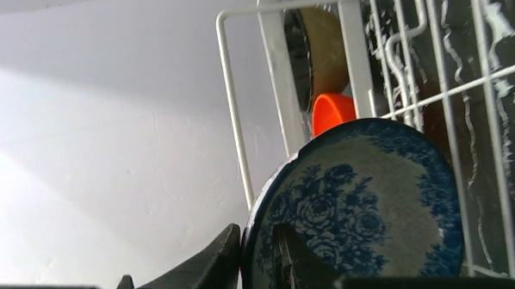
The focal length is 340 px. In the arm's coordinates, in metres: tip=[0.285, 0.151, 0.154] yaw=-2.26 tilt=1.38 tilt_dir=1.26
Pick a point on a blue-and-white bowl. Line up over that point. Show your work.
Blue-and-white bowl: pixel (366, 193)
Where the gripper would land: (260, 228)
Error right in the image: about -0.010 m (measured in the arm's xy plane; from this camera angle, the point appears right of the landing spot)
Error up in the image: about -0.019 m (measured in the arm's xy plane; from this camera angle, the point appears above the landing spot)
Image right, in the arm's axes = (cos(yaw), sin(yaw)) = (cos(-2.26), sin(-2.26)) = (-0.636, -0.772)
Image up, in the arm's axes = (-sin(yaw), cos(yaw)) = (0.772, -0.636)
Move = error right * image right + error up * image up = -0.010 * (-0.636, -0.772) + (-0.019) * (0.772, -0.636) = (-0.008, 0.020) m
Target = tip + move = (0.285, 0.151) + (-0.008, 0.020) = (0.277, 0.171) m
Distance to move = sqrt((-0.008)^2 + 0.020^2) = 0.022 m
Already lined up (within 0.02 m)? 0.022 >= 0.02, so no
